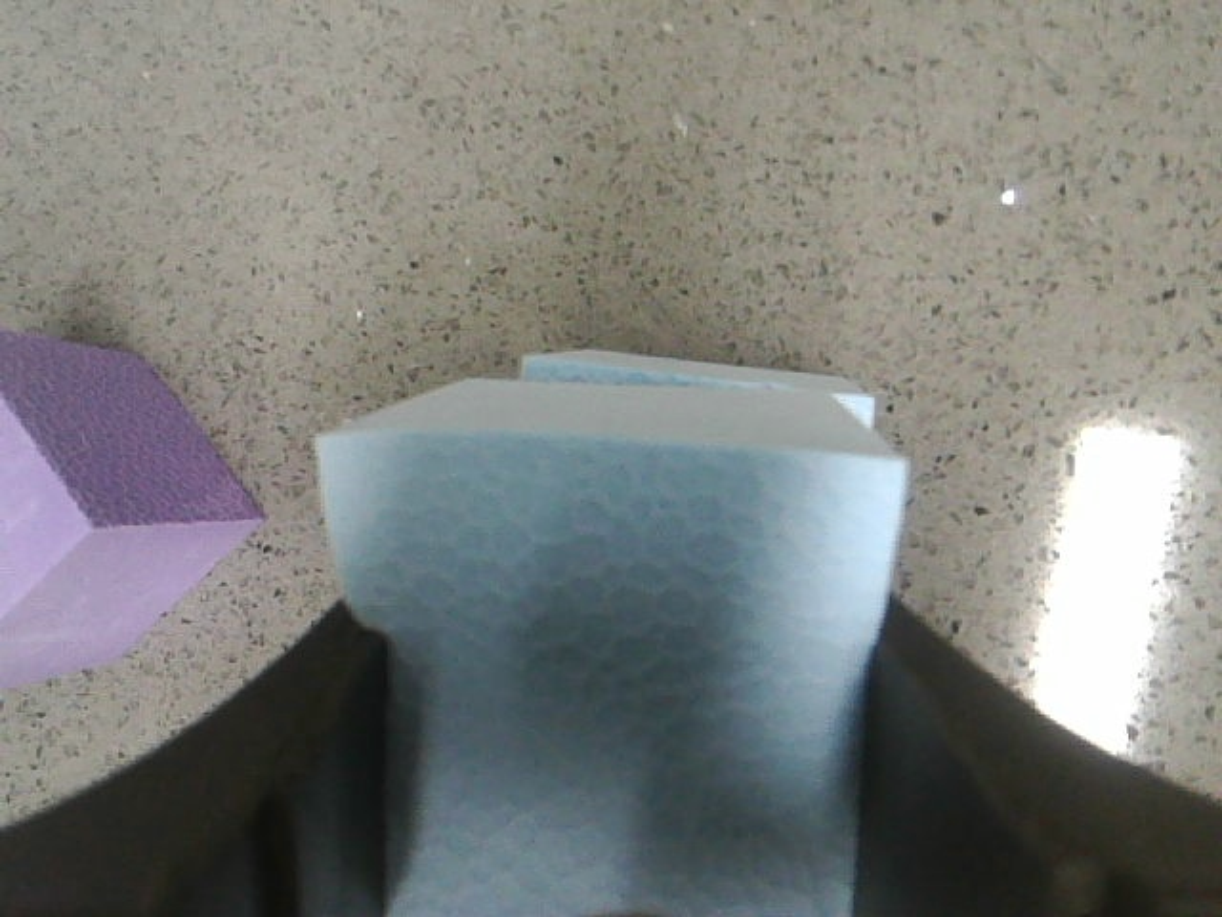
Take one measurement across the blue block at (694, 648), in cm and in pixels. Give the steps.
Real size ≈ 4.9 cm
Edges: (394, 648), (871, 648)
Apparent size = 871 − 394 = 477 px
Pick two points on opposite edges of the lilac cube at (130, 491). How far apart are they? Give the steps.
Real size ≈ 7.7 cm
Edges: (130, 354), (130, 646)
Apparent size = 646 − 354 = 292 px
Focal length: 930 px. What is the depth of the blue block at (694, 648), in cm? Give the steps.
Depth = focal length × real size / apparent size = 930 × 4.9 / 477 = 9.6 cm
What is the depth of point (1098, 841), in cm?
6.4
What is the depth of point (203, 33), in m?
0.264
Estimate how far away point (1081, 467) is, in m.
0.205
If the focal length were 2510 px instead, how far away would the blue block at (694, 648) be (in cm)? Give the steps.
Depth = focal length × real size / apparent size = 2510 × 4.9 / 477 = 25.8 cm
